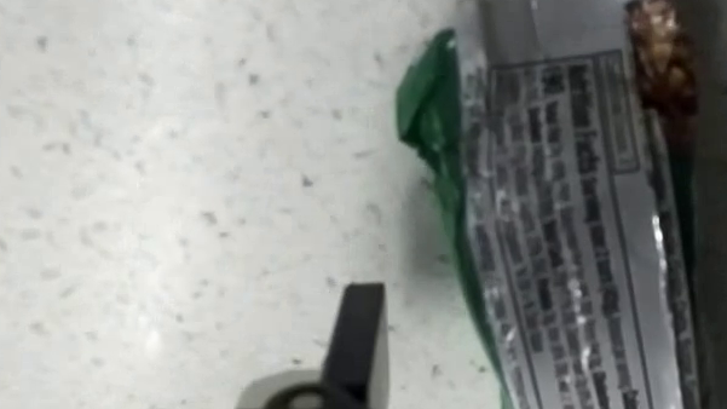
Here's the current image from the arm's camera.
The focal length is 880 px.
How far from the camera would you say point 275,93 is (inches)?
6 in.

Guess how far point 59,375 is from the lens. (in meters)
0.20 m.

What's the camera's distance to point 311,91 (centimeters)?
16 cm.

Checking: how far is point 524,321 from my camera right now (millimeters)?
145 mm.

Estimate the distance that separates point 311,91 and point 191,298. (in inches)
2 in.

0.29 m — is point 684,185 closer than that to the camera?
Yes.

